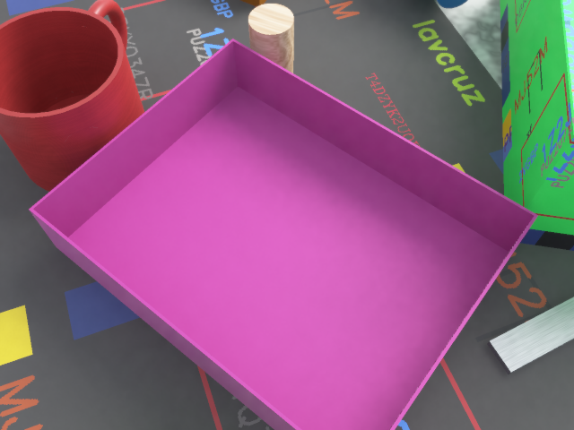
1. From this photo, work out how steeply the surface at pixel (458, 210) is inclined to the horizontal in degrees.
90
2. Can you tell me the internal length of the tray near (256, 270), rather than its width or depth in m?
0.214
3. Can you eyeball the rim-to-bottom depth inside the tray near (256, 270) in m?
0.042
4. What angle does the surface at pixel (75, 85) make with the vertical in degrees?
0
